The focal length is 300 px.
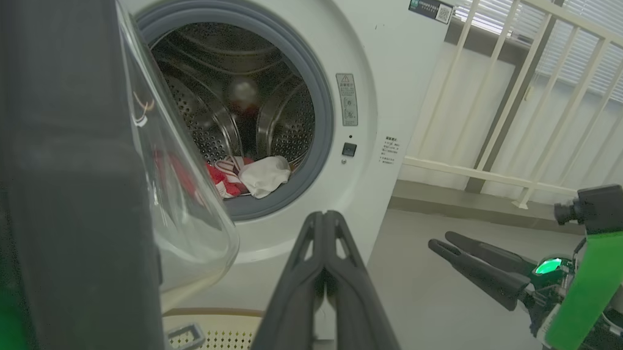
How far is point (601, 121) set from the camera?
5.253ft

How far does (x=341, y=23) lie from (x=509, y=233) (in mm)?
1561

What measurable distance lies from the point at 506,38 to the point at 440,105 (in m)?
0.46

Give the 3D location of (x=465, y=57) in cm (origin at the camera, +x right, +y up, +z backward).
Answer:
(78.6, 60.5, -147.7)

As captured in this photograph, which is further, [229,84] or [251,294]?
[229,84]

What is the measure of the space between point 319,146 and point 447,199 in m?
1.35

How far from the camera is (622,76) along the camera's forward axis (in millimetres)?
1500

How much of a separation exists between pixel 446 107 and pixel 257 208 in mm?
1387

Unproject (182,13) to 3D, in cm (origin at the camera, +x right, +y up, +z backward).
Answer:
(-16.7, 21.0, -40.3)

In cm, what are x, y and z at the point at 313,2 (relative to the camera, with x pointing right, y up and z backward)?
(0.3, 23.7, -41.7)

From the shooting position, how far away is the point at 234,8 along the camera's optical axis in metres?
0.41

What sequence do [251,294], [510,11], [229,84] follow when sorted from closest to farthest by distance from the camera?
[251,294], [229,84], [510,11]

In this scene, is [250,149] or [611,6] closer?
[250,149]

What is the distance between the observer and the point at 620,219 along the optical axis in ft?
0.57

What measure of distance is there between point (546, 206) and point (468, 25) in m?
1.27

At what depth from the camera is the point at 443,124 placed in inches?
62.71

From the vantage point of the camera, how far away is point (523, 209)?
1.67 m

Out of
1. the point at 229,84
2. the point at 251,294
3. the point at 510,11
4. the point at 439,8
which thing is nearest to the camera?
the point at 439,8

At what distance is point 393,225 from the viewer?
133.5 cm

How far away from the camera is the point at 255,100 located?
0.81 meters

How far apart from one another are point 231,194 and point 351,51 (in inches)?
13.16

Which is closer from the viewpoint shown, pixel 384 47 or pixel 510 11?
pixel 384 47

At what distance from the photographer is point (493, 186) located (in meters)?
1.82
